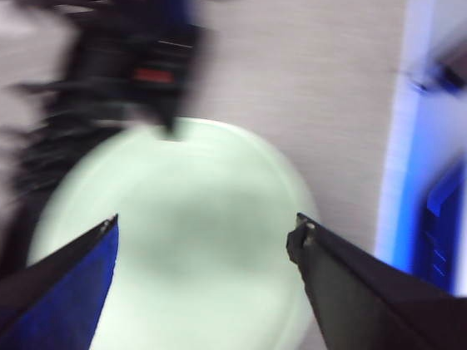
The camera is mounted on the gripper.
How far left or right should I steer the arm to line up with the green plate seen at (184, 234)? Roughly is fine.
=> left 20 mm
How far does the TCP still need to travel forward to reach the level of the green plate seen at (184, 234)?
a: 167 mm
b: 99 mm
=> a
How far is the green plate seen at (184, 234) displaced vertically from the end effector's aim, in the end effector frame?
a: up 111 mm
b: down 111 mm
=> b
